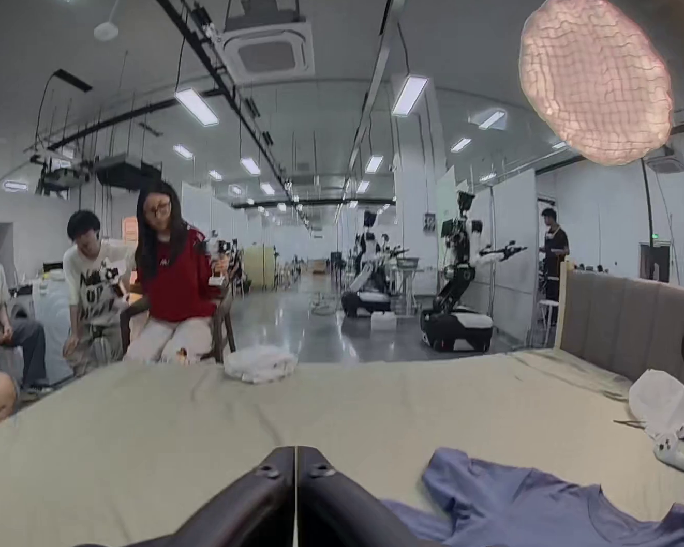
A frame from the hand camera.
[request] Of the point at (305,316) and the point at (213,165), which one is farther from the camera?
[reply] The point at (213,165).
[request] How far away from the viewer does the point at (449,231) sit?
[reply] About 9.4 ft.
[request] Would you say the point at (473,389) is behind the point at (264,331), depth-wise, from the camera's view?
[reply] No.
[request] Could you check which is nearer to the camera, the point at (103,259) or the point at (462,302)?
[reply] The point at (103,259).
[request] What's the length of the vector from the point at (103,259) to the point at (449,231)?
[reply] About 9.6 ft.
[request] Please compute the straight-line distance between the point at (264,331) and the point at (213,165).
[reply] About 19.4 ft.
